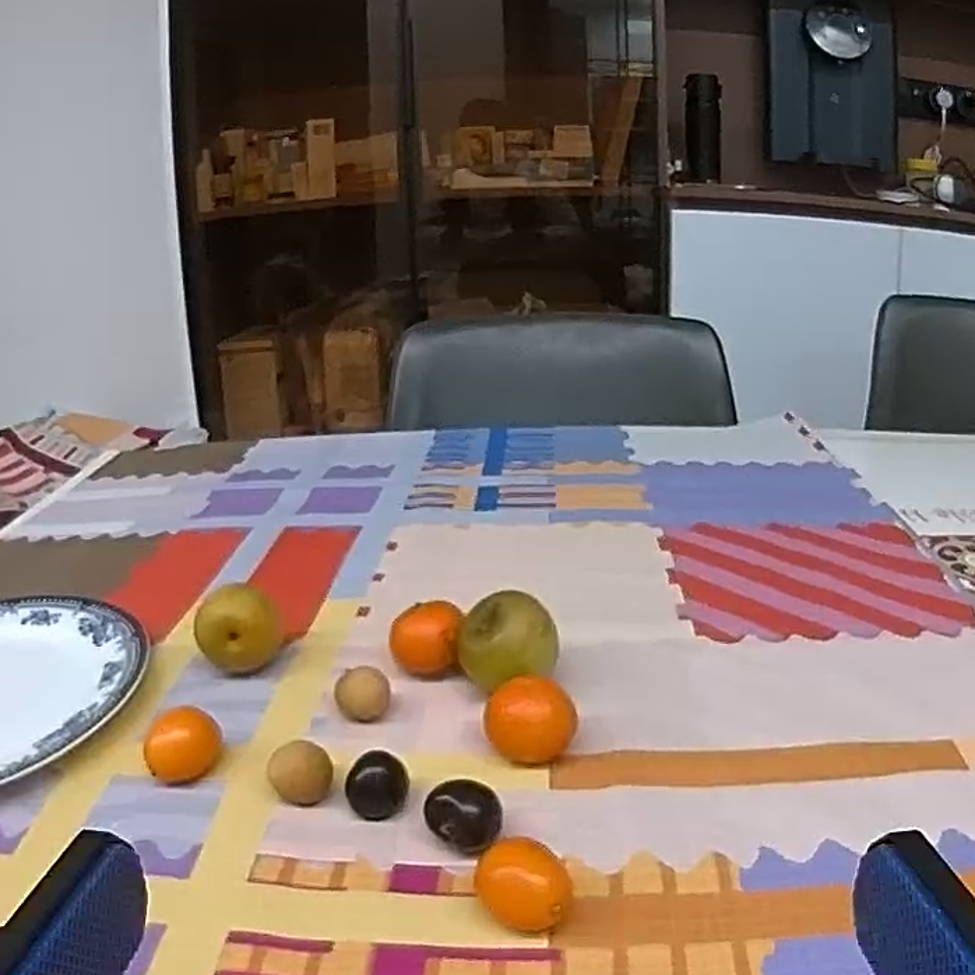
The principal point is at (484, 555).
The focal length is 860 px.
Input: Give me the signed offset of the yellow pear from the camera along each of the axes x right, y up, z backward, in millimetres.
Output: [-136, -22, -432]
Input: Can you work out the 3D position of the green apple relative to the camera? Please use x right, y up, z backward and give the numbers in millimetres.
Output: [2, -27, -405]
